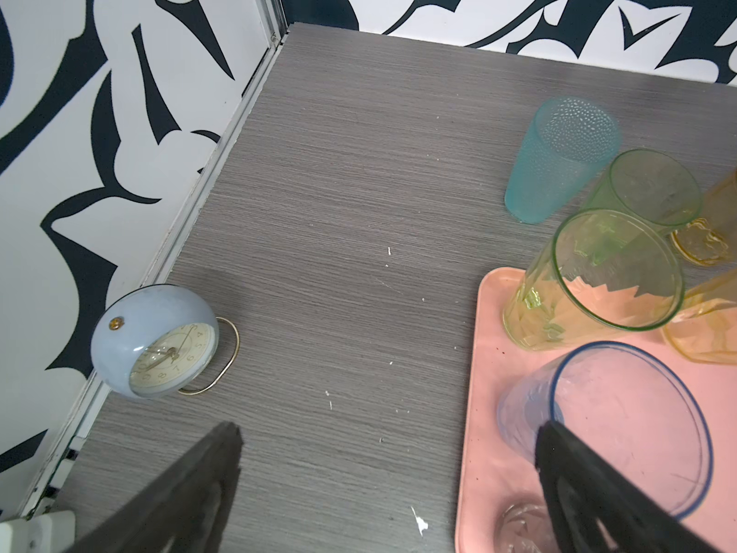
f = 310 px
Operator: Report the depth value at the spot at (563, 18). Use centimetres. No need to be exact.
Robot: 46 centimetres.
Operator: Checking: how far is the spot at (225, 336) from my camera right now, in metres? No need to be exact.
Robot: 0.34 metres.
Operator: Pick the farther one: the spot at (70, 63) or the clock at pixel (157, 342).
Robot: The spot at (70, 63).
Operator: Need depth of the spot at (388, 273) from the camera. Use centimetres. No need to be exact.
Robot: 35 centimetres.
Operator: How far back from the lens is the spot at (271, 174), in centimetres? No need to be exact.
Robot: 41 centimetres.
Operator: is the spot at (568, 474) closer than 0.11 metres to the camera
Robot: Yes.
